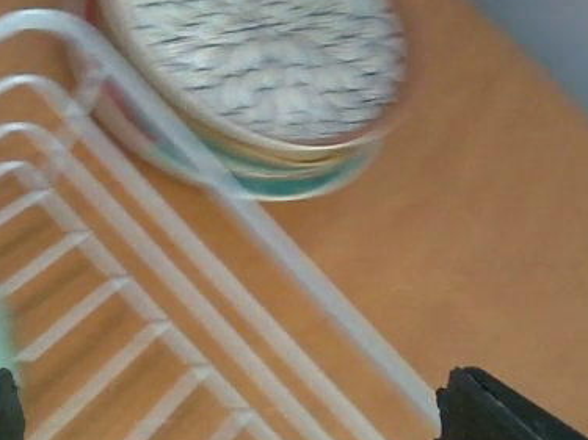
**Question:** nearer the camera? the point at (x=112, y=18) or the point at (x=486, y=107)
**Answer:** The point at (x=112, y=18)

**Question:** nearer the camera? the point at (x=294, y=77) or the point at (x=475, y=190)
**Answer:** The point at (x=294, y=77)

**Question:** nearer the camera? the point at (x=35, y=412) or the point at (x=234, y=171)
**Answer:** The point at (x=35, y=412)

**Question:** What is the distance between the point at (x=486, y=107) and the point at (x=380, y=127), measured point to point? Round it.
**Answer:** 8 inches

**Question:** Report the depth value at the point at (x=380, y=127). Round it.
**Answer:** 14 inches

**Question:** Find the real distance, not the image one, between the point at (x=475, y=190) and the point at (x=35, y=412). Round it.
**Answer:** 14 inches

